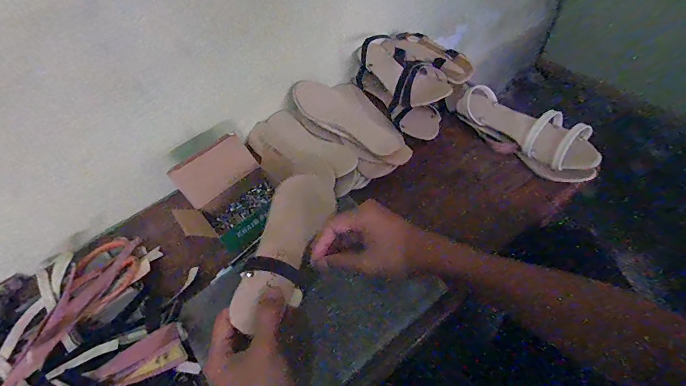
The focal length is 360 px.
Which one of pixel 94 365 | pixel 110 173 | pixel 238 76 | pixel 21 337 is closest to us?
pixel 94 365

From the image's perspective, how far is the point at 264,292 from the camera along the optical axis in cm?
36.3

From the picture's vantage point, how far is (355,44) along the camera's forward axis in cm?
69.3

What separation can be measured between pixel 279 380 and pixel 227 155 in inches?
13.52

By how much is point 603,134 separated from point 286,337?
1.690 ft

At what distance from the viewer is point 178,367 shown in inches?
16.59

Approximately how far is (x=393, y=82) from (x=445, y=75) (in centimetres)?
9.2

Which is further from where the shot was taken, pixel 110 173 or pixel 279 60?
pixel 279 60

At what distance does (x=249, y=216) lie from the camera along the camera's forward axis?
0.561 m

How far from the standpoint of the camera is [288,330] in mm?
358

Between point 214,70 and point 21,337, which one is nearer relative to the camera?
point 21,337

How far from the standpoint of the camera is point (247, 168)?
56.8 centimetres

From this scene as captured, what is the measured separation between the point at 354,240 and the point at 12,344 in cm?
46.1

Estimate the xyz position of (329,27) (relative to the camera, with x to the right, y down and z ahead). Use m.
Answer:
(-0.026, -0.306, 0.662)

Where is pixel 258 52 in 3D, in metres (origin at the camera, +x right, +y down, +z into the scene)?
(-0.149, -0.247, 0.632)

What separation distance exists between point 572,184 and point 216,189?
1.758 feet

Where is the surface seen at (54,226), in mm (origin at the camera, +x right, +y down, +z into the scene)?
(-442, 52, 551)

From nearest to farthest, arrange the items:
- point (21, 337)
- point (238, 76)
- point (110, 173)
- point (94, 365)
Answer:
point (94, 365) → point (21, 337) → point (110, 173) → point (238, 76)

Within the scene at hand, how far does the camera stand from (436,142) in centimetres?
63.2

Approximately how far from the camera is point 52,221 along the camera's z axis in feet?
1.791

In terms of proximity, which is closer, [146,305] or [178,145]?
[146,305]

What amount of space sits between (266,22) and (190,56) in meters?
0.147

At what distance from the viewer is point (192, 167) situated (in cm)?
53.4
